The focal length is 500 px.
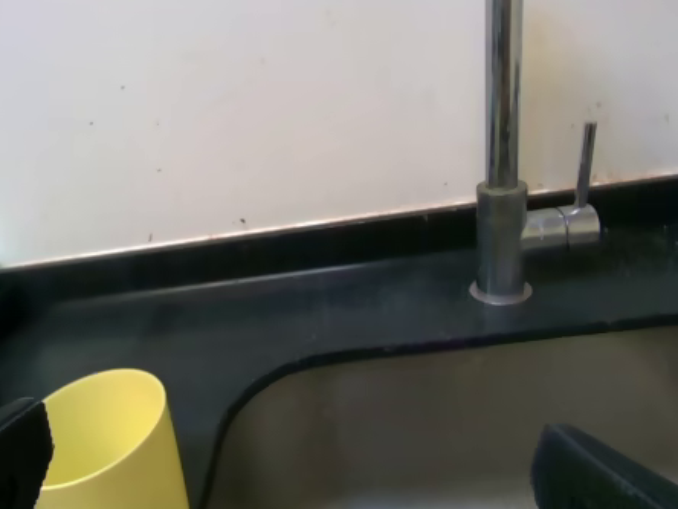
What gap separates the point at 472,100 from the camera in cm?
44.8

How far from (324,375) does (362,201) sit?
0.183 meters

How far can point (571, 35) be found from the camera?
434 mm

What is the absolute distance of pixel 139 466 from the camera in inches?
8.19

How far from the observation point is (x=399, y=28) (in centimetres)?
42.3

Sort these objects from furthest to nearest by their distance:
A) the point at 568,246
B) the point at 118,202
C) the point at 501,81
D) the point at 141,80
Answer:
the point at 118,202 → the point at 141,80 → the point at 568,246 → the point at 501,81

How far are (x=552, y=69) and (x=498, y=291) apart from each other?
0.198 meters

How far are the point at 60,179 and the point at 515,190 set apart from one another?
41.1 cm

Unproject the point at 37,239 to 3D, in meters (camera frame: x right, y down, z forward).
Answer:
(-0.315, -0.016, 0.493)

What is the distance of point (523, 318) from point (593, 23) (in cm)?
25.0

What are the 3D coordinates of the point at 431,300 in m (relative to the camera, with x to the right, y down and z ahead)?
(0.075, 0.038, 0.422)

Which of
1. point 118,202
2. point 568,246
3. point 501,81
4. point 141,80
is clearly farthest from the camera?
point 118,202

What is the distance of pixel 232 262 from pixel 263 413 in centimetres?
18.3

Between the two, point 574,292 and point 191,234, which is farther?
point 191,234

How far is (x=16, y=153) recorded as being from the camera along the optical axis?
1.497 ft

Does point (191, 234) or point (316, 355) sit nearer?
point (316, 355)

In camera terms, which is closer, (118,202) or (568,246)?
(568,246)

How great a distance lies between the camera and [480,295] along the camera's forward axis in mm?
415

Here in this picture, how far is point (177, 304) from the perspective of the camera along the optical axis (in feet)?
1.550

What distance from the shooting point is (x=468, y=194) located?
48.4 cm

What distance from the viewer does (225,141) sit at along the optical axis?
0.456 meters

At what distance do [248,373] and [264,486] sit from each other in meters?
0.080

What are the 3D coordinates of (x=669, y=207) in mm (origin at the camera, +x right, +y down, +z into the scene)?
(300, -43, 487)
